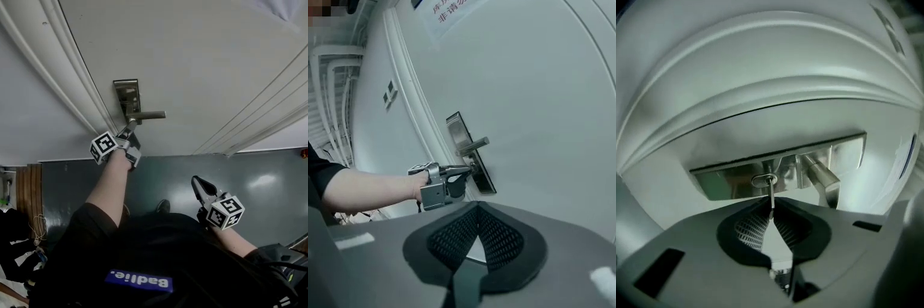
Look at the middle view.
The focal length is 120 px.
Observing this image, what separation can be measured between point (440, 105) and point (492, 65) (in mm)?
243

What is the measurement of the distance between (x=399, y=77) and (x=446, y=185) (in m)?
0.549

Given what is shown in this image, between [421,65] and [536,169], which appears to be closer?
[536,169]

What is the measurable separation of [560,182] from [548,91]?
0.879 feet

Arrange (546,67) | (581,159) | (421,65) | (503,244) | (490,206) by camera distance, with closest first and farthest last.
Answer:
1. (503,244)
2. (490,206)
3. (546,67)
4. (581,159)
5. (421,65)

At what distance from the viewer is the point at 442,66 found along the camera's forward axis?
0.368 metres

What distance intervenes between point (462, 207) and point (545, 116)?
0.293 meters

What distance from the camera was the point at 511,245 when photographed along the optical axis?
0.211 ft

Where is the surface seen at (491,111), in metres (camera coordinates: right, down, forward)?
(0.086, -0.128, 0.332)

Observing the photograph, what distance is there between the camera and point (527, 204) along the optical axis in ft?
1.246

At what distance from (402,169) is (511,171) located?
78.2 cm

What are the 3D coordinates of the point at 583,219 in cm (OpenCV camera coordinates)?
(41.1, 24.8, 26.0)

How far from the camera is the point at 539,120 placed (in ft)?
0.853

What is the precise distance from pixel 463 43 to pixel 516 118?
0.294 metres

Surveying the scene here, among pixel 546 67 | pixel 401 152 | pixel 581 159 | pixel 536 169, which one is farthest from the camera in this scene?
pixel 401 152

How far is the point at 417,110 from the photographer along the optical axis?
1.650 feet

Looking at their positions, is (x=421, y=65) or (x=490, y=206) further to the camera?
(x=421, y=65)

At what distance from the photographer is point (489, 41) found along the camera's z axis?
0.812 ft

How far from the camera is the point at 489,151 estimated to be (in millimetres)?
392

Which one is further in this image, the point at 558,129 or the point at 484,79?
the point at 484,79

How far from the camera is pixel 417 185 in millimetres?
315

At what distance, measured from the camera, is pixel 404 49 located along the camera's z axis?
444 mm

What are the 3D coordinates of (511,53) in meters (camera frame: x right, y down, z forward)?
(0.121, -0.263, 0.230)
